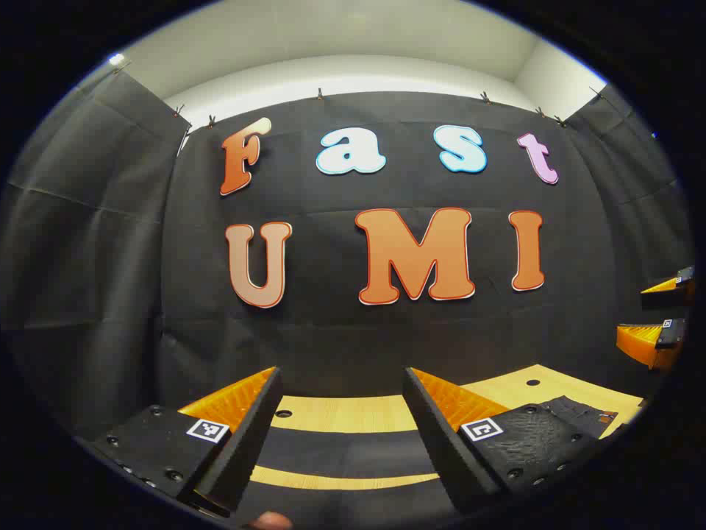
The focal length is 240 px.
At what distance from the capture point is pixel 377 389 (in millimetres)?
704

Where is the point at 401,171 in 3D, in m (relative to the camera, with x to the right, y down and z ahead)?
(0.176, -0.374, 0.763)

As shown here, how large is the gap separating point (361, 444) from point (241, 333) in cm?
59.5

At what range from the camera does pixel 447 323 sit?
699 millimetres

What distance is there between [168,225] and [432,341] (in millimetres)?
1091

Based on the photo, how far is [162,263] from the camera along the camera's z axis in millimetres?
680

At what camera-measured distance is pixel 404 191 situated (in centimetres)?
75.2

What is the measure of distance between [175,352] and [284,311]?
504 mm

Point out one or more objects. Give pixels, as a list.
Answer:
- plain white wall (342, 75)

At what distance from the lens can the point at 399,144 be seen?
2.550 ft

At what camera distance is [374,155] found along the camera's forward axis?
30.92 inches

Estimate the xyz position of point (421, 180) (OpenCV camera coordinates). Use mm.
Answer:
(240, -334, 752)

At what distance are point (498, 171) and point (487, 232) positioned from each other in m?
0.316

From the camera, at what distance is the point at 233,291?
30.89 inches

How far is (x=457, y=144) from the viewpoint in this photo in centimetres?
75.6
